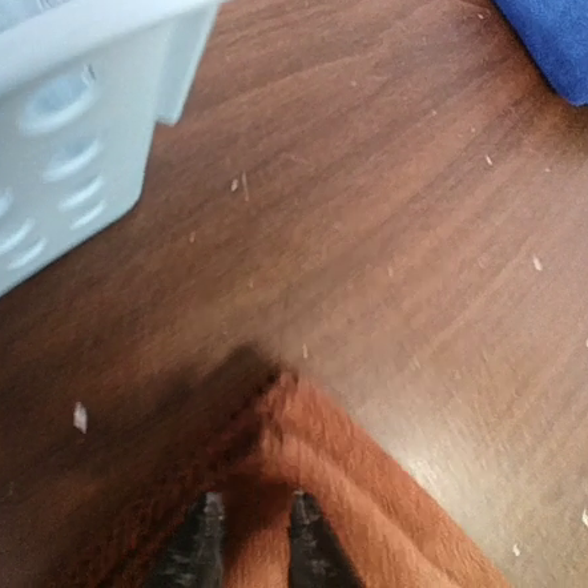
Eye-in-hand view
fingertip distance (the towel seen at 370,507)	3.3 centimeters.
